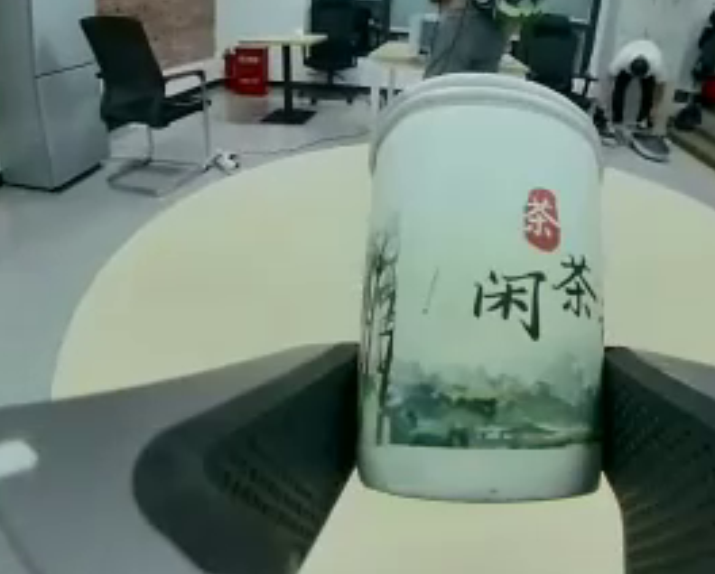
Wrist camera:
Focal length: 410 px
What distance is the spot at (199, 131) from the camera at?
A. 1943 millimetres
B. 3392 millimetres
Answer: B. 3392 millimetres
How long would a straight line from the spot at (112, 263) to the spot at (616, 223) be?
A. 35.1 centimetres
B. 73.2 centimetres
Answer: B. 73.2 centimetres
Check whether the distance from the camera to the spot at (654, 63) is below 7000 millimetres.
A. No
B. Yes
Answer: B. Yes
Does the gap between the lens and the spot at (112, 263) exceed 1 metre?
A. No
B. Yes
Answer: A. No
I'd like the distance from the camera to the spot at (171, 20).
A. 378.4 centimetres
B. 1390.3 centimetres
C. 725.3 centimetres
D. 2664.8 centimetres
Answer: A. 378.4 centimetres
